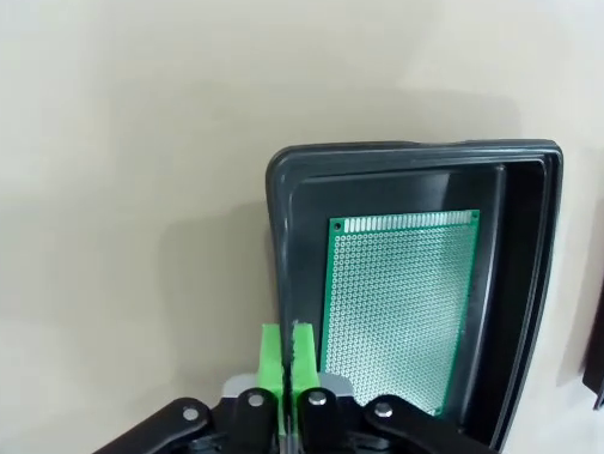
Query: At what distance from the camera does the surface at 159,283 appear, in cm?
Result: I'd say 16.4 centimeters.
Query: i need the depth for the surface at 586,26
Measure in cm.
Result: That's 20.9 centimeters.
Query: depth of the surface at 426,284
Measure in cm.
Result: Depth: 17.5 centimeters.
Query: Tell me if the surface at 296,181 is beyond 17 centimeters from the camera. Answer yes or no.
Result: no
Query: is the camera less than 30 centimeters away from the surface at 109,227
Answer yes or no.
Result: yes
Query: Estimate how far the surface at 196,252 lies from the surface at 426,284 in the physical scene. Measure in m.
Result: Around 0.095 meters, point to point.
